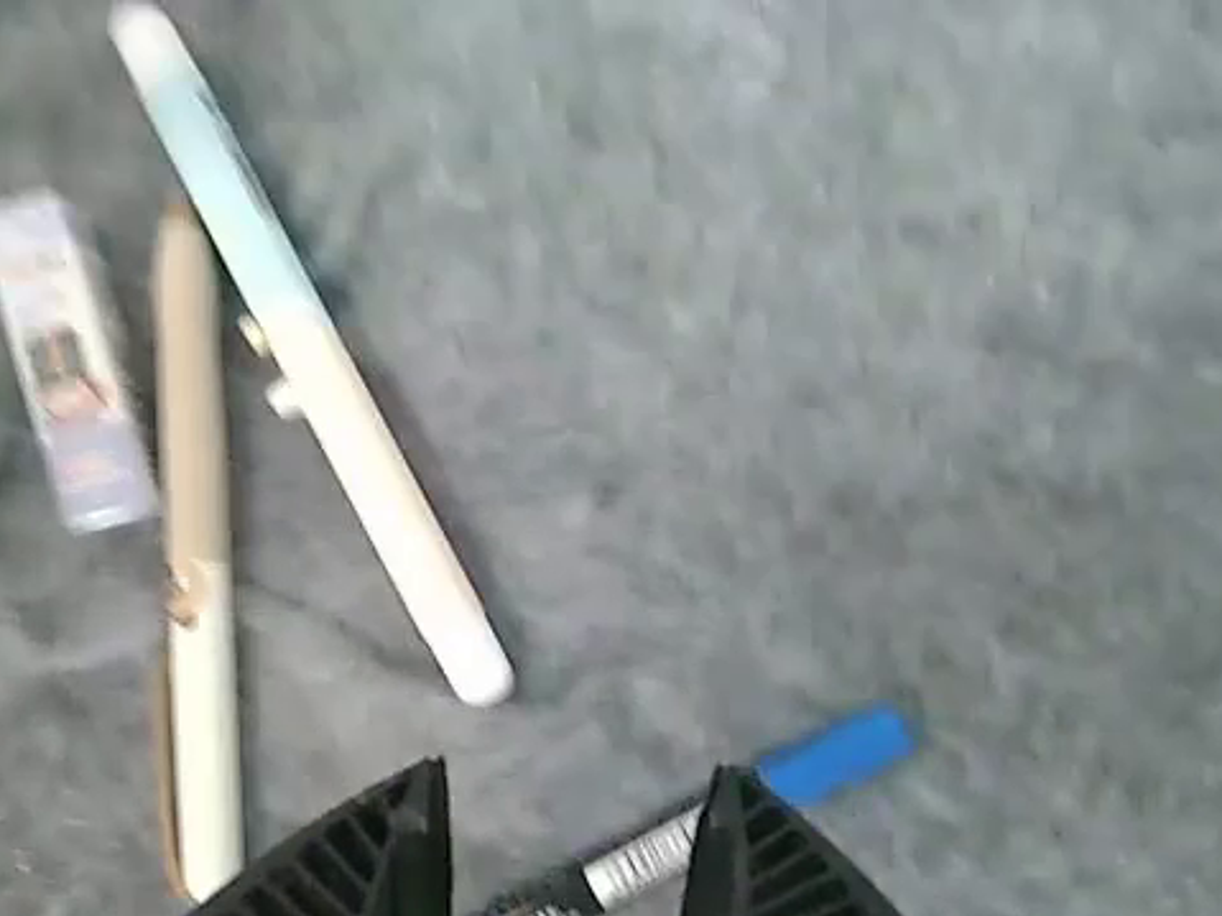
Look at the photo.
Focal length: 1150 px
1. Along its longest axis, how long is the small eraser at (42, 261)? [mm] Just the number.
62
2. Tell me the width of the small eraser at (42, 261) in the real world. [mm] Just the number.
18
